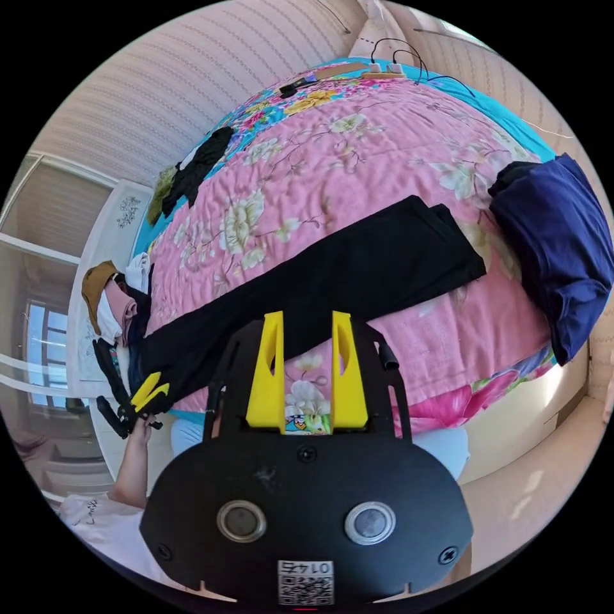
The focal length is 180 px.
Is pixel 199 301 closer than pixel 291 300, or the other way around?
pixel 291 300

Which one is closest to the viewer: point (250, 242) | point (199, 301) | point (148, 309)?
point (250, 242)

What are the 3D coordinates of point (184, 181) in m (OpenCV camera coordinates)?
(-0.693, -0.754, 0.726)

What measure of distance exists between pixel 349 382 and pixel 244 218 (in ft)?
1.578

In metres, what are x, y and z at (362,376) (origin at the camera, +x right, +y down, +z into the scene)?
(0.025, 0.028, 0.074)

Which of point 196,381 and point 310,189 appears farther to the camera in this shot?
point 196,381

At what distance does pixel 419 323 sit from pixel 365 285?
91 mm

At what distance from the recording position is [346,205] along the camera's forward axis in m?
0.281

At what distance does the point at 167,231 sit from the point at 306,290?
90.8cm

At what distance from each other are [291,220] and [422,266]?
252mm

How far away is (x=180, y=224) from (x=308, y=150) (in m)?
0.639

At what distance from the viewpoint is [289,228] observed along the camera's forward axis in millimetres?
330

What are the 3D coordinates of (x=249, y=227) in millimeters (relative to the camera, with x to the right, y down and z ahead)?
(-139, -212, 405)

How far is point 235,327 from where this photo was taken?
1.186 feet

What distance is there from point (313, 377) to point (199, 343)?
1.053 feet

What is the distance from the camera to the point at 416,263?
0.213 metres

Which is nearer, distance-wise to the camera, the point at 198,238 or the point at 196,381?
the point at 196,381

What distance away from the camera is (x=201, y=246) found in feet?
1.703

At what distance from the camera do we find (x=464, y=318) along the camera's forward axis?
18.6cm

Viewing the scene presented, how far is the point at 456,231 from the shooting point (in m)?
0.188

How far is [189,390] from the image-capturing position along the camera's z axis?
437 mm

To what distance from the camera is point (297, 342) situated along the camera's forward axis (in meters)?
0.284

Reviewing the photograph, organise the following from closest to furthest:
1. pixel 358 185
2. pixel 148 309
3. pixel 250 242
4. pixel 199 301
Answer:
pixel 358 185 < pixel 250 242 < pixel 199 301 < pixel 148 309
